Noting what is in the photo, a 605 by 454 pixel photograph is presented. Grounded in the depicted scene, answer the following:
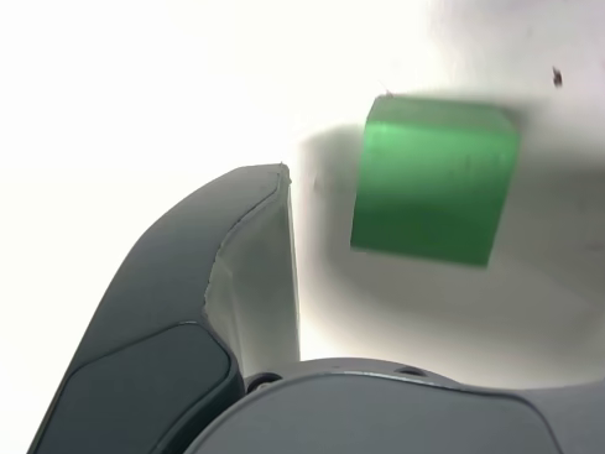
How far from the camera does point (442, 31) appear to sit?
152 millimetres

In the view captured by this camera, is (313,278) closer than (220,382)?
No

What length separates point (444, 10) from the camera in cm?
14.9

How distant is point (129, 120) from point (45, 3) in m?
0.052

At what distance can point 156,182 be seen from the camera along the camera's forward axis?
19.8 centimetres

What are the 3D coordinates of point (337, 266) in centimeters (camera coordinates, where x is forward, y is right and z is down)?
(19.6, 1.4, 1.6)

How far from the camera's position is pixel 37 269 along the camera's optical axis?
234mm

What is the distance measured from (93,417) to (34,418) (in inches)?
10.91

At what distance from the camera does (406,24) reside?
0.501 feet

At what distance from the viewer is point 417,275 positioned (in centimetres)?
19.0

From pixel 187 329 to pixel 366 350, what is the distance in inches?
5.86

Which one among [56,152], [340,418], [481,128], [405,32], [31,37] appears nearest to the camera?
[340,418]

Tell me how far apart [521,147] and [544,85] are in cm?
2.1

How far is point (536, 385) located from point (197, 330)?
174mm

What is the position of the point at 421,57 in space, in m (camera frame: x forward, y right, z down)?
(0.156, 0.038, -0.055)

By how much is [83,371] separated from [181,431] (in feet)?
0.061

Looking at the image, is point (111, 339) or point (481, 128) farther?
point (481, 128)

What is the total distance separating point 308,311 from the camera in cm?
20.8

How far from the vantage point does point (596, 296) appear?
17.8 cm

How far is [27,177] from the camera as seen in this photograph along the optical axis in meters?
0.211

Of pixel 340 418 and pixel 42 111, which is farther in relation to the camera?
pixel 42 111

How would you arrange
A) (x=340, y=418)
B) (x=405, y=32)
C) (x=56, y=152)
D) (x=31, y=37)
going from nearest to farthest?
(x=340, y=418), (x=405, y=32), (x=31, y=37), (x=56, y=152)

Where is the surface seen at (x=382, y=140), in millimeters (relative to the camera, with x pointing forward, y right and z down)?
(131, 22, -23)
